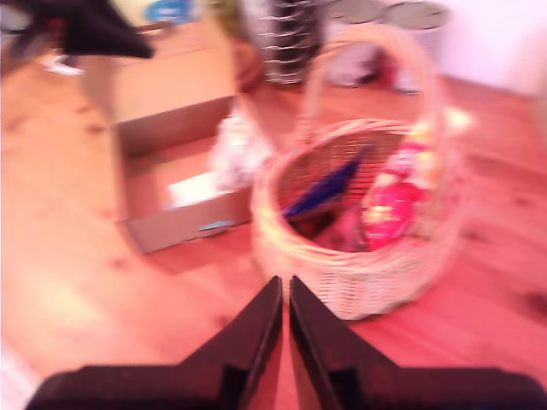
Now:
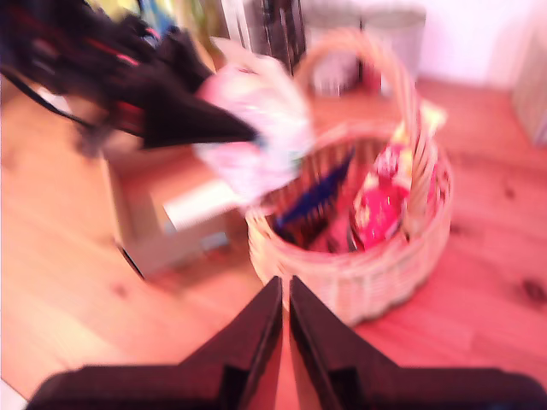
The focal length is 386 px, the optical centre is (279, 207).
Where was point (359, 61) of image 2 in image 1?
[380, 56]
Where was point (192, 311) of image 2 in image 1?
[191, 294]
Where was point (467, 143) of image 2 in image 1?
[483, 147]
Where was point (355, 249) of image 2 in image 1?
[362, 247]
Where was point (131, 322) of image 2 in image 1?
[128, 299]
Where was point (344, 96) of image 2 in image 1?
[360, 88]
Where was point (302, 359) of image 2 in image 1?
on the gripper
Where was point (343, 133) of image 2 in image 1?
[358, 128]
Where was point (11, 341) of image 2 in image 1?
[7, 308]
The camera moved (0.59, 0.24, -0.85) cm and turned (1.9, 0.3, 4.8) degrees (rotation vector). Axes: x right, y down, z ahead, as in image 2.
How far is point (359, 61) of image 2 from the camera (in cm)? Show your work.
In image 1: (380, 56)
Lens distortion: small
Corrected for the turn = (380, 56) rotated by (-1.9, -0.3, -4.8) degrees = (364, 63)
Shift in x = 364 - 359 = 5 px, too small to triangulate
Depth ≈ 68.6 cm
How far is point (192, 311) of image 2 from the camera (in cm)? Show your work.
In image 1: (191, 294)
Lens distortion: small
Corrected for the turn = (191, 294) rotated by (-1.9, -0.3, -4.8) degrees = (196, 315)
Shift in x = 196 - 192 = 4 px, too small to triangulate
Depth ≈ 44.1 cm
